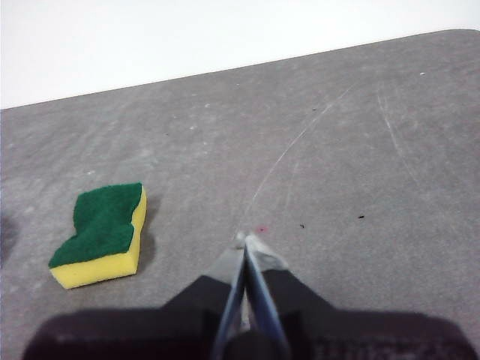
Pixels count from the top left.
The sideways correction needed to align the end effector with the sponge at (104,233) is twelve centimetres left.
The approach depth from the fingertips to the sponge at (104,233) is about fourteen centimetres.
